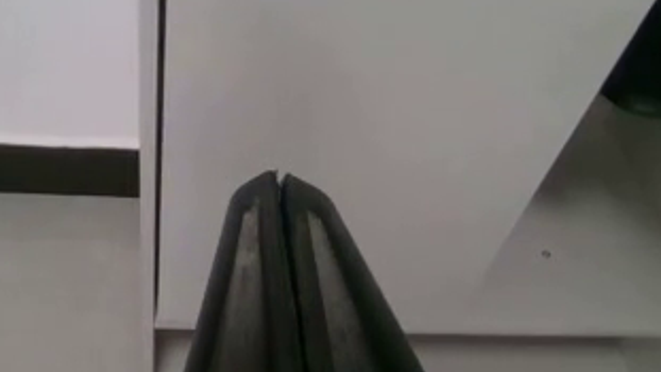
Query: Estimate the true distance between point column 219, row 162 and point column 623, row 35. Report lengths in inches.
Result: approximately 8.9 inches
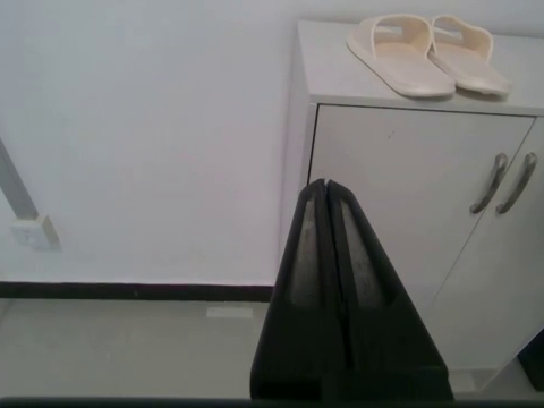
Query: Estimate the true distance between point column 202, row 366 and point column 226, row 385. Report lengths in inches.
Result: approximately 3.1 inches
